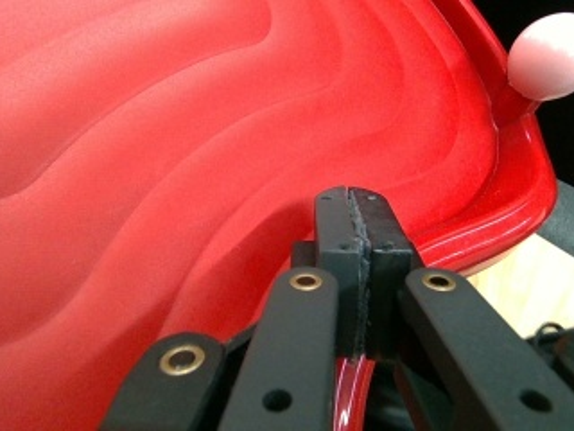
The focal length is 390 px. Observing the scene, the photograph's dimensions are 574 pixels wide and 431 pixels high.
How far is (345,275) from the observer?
0.262 ft

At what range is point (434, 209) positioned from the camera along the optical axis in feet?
0.442

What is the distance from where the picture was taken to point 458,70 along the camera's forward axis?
17.2 cm

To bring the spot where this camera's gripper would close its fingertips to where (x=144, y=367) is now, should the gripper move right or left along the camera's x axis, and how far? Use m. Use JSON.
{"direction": "left", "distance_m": 0.038}

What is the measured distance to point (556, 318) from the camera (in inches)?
18.29

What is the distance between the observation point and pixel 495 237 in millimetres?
119

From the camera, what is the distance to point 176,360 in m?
0.062

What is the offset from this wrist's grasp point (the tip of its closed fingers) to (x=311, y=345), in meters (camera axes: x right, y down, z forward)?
(-0.012, 0.018, -0.052)

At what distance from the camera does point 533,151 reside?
5.89 inches

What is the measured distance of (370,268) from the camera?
0.080m

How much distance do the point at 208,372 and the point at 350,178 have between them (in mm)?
89

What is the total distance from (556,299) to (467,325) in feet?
1.761

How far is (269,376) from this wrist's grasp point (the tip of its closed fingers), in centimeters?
6.3

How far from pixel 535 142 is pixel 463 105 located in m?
0.033

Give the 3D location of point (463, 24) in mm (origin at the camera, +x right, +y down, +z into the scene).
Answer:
(79, -86, 170)

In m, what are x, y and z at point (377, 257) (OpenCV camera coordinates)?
(0.019, 0.009, 0.079)

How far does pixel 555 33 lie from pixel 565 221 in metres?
1.598

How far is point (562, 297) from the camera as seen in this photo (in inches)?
19.03

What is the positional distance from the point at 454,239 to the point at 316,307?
5.4 centimetres

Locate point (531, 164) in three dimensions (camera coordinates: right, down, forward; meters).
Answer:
(0.095, -0.020, 0.144)
